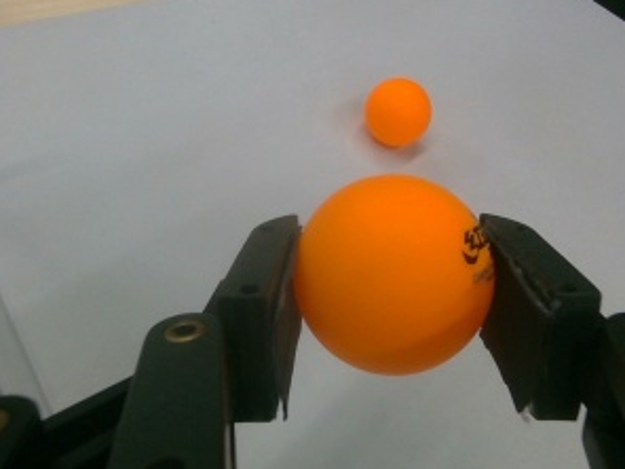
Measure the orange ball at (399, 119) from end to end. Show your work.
Real size ~ 3.8 cm
Opposite edges: (399, 79), (399, 146)
Size in pixels = 146 - 79 = 67 px
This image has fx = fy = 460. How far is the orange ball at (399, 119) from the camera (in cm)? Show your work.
Depth = focal length * real size / size in pixels = 460 * 3.8 / 67 = 26.1 cm
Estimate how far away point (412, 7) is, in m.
0.395
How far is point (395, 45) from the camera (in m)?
0.354
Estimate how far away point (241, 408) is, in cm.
7.6
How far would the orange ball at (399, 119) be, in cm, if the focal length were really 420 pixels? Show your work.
Depth = focal length * real size / size in pixels = 420 * 3.8 / 67 = 23.8 cm
